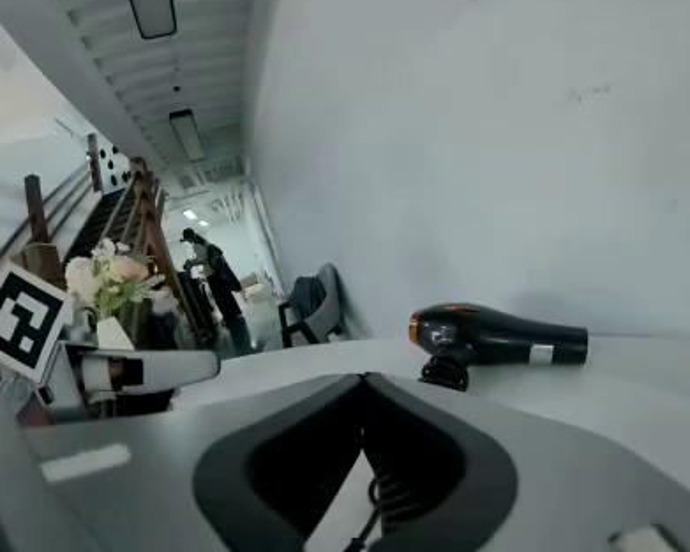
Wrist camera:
The range from the camera to the surface at (382, 191) is 0.7 meters.
Measured in 3D, the distance from the surface at (168, 261) to the surface at (323, 297) is 2.2 meters.
Of the surface at (168, 138) and the surface at (157, 46), the one nearer the lens is the surface at (157, 46).
Measured from the camera, the farther of the surface at (323, 297) and the surface at (168, 261) is the surface at (168, 261).
The actual distance between the surface at (157, 46) and the surface at (263, 168) is close to 1.4 meters.
